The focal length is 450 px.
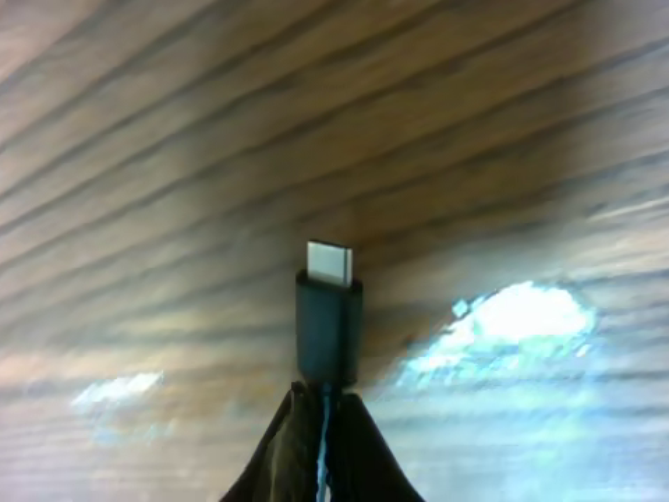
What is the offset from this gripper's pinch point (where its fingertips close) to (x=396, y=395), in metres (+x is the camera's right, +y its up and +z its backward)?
(0.014, 0.003, -0.005)

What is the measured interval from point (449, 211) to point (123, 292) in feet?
0.24

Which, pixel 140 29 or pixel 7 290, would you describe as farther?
pixel 7 290

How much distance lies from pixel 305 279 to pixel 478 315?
0.111 ft

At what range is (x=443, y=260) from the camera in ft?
0.27

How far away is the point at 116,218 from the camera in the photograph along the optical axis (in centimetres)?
9.2

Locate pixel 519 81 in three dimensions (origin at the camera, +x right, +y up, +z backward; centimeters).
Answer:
(2.7, 2.5, -6.7)

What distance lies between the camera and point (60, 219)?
9.5cm

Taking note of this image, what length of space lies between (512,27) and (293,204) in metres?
0.04

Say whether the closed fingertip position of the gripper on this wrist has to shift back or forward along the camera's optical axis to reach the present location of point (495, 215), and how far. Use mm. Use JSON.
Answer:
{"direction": "back", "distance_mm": 18}

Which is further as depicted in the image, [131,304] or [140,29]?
[131,304]

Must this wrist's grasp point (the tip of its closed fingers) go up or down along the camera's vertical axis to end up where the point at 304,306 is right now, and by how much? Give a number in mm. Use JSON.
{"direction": "up", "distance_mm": 24}

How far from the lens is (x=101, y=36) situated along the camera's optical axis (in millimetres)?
75

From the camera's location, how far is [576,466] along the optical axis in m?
0.10

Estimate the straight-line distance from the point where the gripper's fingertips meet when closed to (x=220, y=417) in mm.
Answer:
36

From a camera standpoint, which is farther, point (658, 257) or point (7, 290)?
point (7, 290)

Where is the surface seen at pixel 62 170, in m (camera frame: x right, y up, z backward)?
(-0.054, 0.016, -0.089)

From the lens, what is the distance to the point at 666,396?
0.09 metres

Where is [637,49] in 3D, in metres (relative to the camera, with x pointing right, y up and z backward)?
(0.042, 0.028, -0.062)

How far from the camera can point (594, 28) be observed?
0.203 ft

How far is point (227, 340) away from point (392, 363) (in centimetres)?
3.7

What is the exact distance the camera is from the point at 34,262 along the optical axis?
10.2 centimetres

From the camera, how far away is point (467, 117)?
71 mm
